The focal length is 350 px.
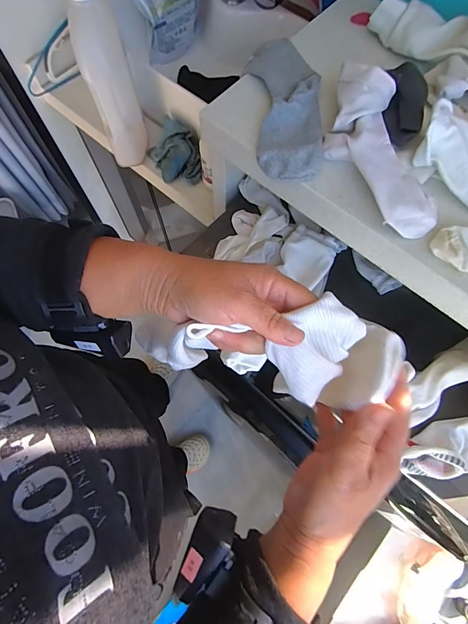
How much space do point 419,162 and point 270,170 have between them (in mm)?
165

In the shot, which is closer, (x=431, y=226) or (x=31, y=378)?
(x=31, y=378)

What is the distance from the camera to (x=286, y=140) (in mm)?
405

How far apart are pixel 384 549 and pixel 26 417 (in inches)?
33.40

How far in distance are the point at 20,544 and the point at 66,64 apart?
928 millimetres

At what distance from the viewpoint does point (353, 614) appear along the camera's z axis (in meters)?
0.674

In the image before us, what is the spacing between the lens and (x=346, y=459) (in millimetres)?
226

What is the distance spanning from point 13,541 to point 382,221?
0.392 meters

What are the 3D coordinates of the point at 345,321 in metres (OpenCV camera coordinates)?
(0.083, 0.008, 0.259)

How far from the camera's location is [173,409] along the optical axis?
1.257m

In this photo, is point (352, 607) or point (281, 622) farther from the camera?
point (352, 607)

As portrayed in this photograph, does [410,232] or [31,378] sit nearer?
[31,378]

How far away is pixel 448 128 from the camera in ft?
1.220

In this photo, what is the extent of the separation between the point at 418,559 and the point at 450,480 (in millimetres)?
408

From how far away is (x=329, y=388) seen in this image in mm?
308

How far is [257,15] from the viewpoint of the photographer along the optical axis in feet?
2.243

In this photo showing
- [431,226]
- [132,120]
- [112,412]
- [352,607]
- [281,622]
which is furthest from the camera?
[352,607]

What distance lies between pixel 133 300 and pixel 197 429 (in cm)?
106.1

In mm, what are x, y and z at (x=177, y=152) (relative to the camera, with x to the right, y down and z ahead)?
(-108, -306, 673)

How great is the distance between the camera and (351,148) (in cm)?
38.0

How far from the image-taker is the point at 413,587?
0.668m

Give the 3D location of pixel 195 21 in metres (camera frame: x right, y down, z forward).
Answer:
(-0.081, -0.611, 0.742)

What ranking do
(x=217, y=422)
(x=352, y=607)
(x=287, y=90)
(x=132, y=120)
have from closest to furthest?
(x=287, y=90) → (x=132, y=120) → (x=352, y=607) → (x=217, y=422)
